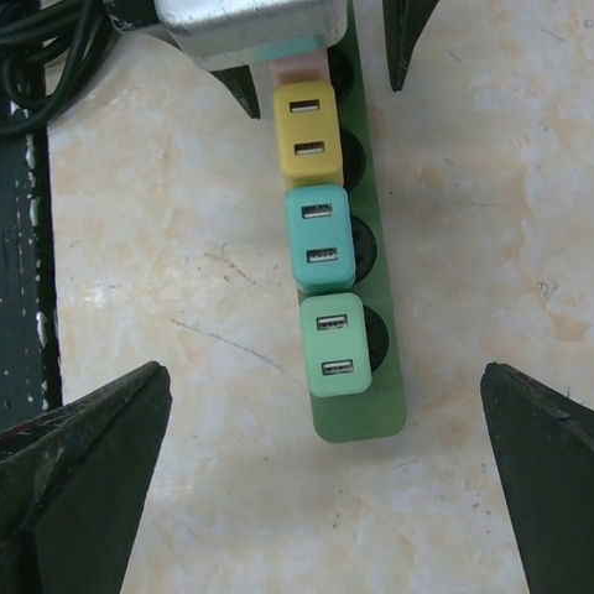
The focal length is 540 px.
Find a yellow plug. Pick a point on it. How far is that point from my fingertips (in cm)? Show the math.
Where the fingertips would meet: at (328, 374), depth ≈ 14.9 cm
Yellow plug: at (305, 99), depth ≈ 21.9 cm
Ahead = object depth − fingertip depth = 21.9 − 14.9 = 7.0 cm
Right of the fingertips ≈ -1.2 cm
Down from the fingertips ≈ -10.3 cm
Straight-line distance = √(ahead² + right² + down²) = √(7.0² + (-1.2)² + (-10.3)²) = 12.5 cm
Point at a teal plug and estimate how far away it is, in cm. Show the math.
Position in the image: (314, 203)
Edges: (315, 186), (326, 291)
Apparent span = √((326 − 315)² + (291 − 186)²) = 106 px
Physical span ≈ 4.2 cm
Distance = focal length × physical span / apparent span = 540 × 4.2 / 106 = 21.4 cm
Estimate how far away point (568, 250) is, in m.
0.29
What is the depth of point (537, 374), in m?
0.29
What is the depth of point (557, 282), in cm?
29.2
